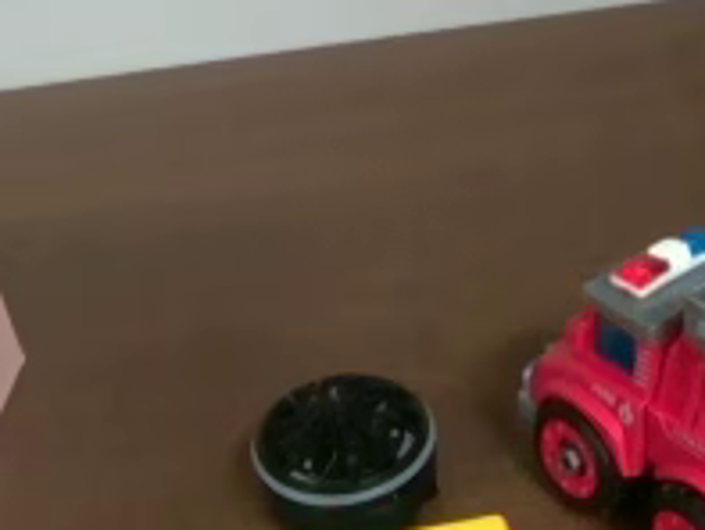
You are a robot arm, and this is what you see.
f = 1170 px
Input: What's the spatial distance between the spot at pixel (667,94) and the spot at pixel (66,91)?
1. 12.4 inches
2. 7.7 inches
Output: 1
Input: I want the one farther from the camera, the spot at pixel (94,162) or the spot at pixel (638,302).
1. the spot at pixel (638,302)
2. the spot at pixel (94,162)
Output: 2
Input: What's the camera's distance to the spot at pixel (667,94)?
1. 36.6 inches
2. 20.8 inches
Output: 2
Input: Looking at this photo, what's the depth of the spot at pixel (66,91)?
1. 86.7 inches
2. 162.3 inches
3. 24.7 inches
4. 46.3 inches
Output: 3
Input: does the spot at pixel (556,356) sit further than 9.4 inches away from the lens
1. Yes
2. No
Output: 1
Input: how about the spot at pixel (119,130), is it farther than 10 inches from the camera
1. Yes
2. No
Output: 1
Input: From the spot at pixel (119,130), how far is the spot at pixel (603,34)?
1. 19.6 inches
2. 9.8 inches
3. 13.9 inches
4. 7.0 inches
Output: 2
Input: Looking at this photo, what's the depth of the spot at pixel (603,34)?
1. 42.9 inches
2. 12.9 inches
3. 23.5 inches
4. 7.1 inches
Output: 3
